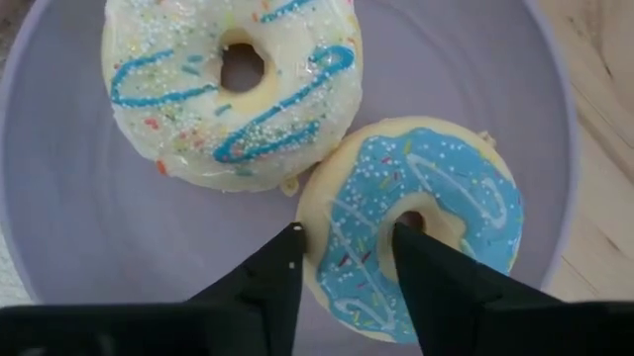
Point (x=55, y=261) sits 114 mm from the camera.
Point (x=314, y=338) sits 138 mm from the camera.
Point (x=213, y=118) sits 95 mm from the camera.
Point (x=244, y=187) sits 101 mm from the camera.
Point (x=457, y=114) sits 124 mm from the camera.
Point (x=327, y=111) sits 98 mm from the camera.
